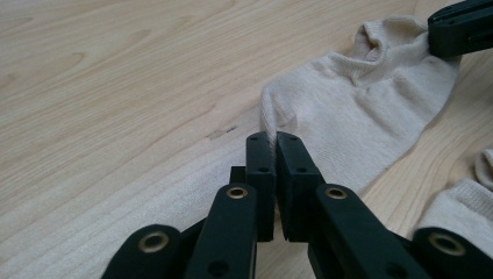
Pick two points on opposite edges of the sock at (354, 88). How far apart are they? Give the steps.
Actual span ≈ 8.1 cm
Edges: (326, 55), (406, 150)
Apparent span = √((406 - 326)² + (150 - 55)²) = 124 px
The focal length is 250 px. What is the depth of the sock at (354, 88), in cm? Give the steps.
Distance = focal length × actual span / apparent span = 250 × 8.1 / 124 = 16.3 cm
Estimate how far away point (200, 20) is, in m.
0.210
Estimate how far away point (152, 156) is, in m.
0.137
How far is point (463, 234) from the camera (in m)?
0.099
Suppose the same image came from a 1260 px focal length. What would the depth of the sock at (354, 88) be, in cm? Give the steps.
Distance = focal length × actual span / apparent span = 1260 × 8.1 / 124 = 82.3 cm
